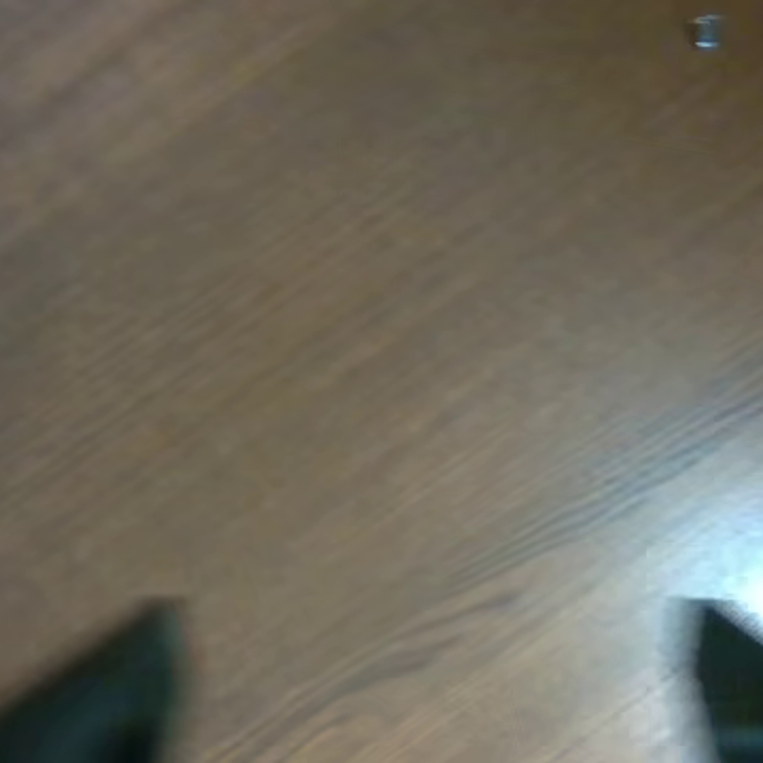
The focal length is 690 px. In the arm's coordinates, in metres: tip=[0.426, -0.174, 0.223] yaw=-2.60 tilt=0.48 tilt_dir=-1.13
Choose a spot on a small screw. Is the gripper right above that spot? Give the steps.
Small screw: pixel (708, 34)
Going straight down, the gripper lands at: (412, 478)
Gap right in the image ≈ 0.142 m
Gap up in the image ≈ 0.216 m
Image right, in the arm's axes = (cos(yaw), sin(yaw)) = (cos(-2.60), sin(-2.60)) = (-0.857, -0.516)
Image up, in the arm's axes = (-sin(yaw), cos(yaw)) = (0.516, -0.857)
Move = gap right × image right + gap up × image up = 0.142 × (-0.857, -0.516) + 0.216 × (0.516, -0.857) = (-0.010, -0.258) m
Goal = tip + move = (0.426, -0.174) + (-0.010, -0.258) = (0.416, -0.432) m
Distance to move = √((-0.010)² + (-0.258)²) = 0.258 m
Lined up (within 0.02 m)? 0.258 ≥ 0.02, so no
